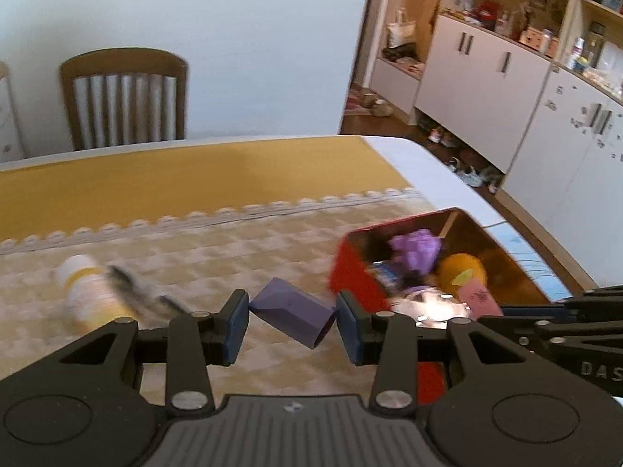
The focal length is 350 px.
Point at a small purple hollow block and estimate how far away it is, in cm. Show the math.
Position in the image: (281, 304)
Opposite edges: (259, 292), (328, 331)
Size in the image = sqrt((328 - 259)**2 + (331 - 292)**2) = 79 px
Physical size ~ 3.4 cm
Distance from the camera = focal length * physical size / size in the image = 350 * 3.4 / 79 = 15.1 cm
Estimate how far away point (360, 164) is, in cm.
54.5
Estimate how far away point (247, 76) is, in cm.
115.3
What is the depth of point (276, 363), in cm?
27.4
